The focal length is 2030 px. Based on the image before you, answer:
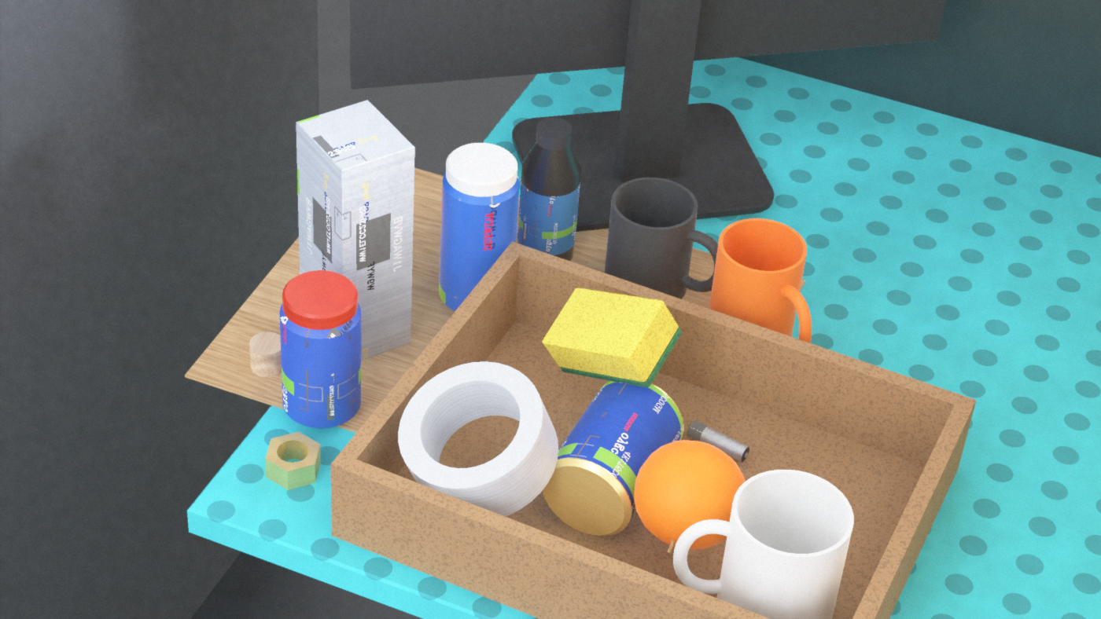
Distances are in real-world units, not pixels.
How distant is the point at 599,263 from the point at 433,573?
1.311 ft

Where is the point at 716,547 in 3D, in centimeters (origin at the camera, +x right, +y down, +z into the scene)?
(12.5, 18.0, 153.5)

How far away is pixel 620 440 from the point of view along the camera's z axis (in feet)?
4.96

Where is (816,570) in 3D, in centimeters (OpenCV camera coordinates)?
(18.3, 18.0, 140.1)

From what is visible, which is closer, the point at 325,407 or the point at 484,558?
the point at 484,558

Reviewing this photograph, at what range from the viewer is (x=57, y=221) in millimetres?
1879

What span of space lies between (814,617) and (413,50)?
2.047 ft

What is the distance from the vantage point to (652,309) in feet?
5.07

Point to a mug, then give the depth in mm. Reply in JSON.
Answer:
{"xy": [782, 525], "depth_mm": 1486}

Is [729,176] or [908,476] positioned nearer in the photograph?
[908,476]

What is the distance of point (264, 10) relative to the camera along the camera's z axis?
2152 mm

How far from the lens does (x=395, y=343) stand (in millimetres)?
1686

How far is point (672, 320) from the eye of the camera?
1.56 metres

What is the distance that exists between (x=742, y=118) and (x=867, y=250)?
223 mm

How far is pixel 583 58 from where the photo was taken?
1.80 m

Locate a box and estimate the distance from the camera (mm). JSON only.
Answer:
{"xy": [360, 215], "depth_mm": 1577}

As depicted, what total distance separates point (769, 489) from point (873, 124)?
0.64m

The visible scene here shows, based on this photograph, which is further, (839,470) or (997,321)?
(997,321)

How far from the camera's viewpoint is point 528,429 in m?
1.47
